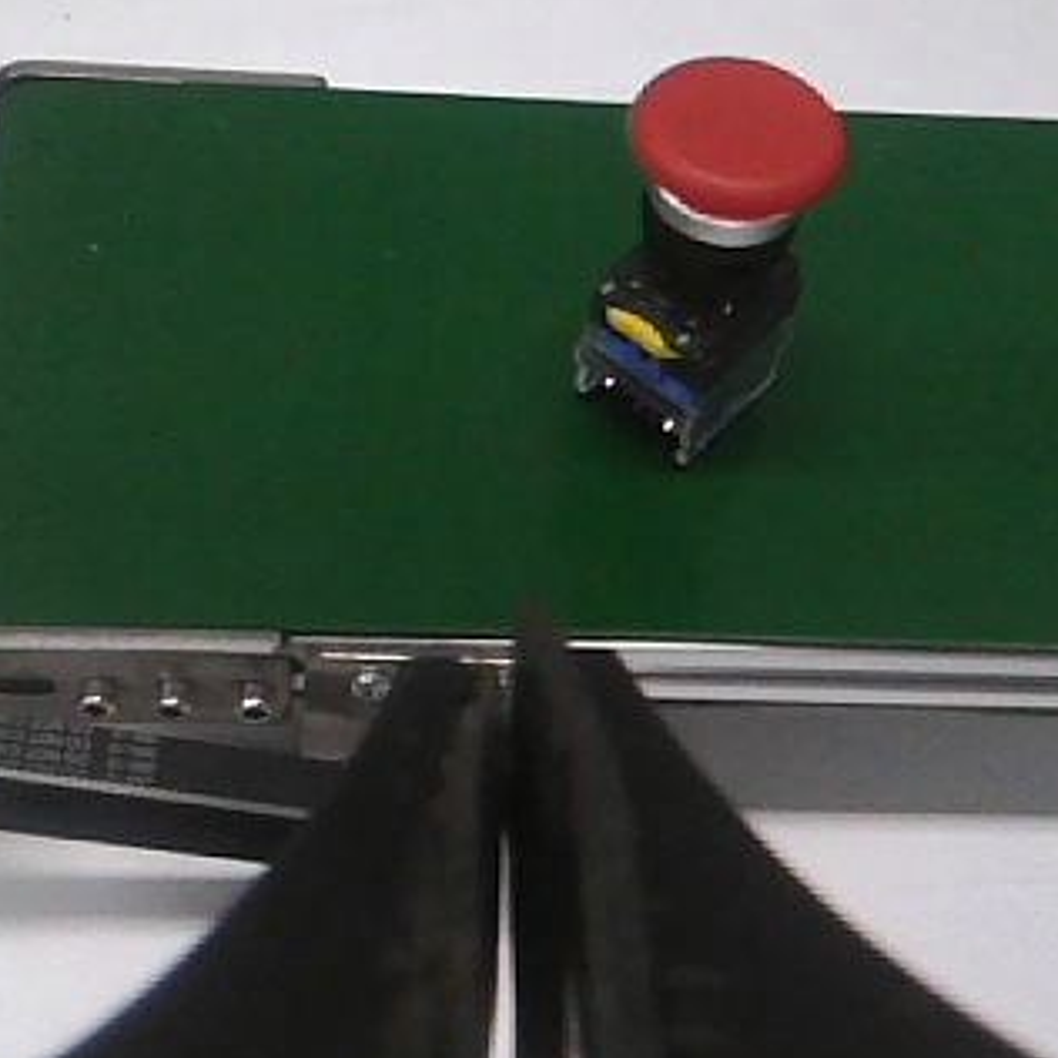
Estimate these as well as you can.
Q: How wide must the gripper open to fit around the red button at 734,135, in centimeters?
A: roughly 4 cm
Q: what is distance of the red button at 734,135 to the camera
Give it in centimeters.
A: roughly 30 cm
